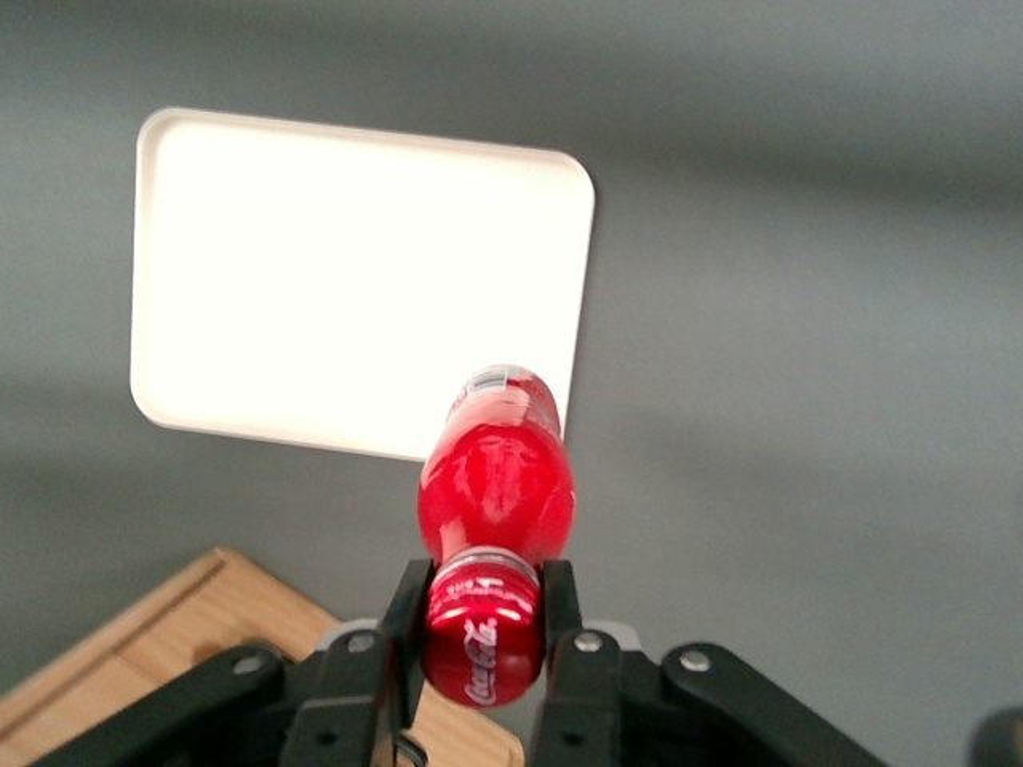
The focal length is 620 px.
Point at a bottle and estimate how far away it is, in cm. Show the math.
Pixel: (496, 483)
Opposite edges: (422, 536), (566, 536)
Span in pixels = 566 − 422 = 144 px
Actual span ≈ 4.0 cm
Depth = focal length × actual span / span in pixels = 620 × 4.0 / 144 = 17.2 cm
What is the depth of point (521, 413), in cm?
19.3
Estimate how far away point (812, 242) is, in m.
0.509
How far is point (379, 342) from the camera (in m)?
0.528
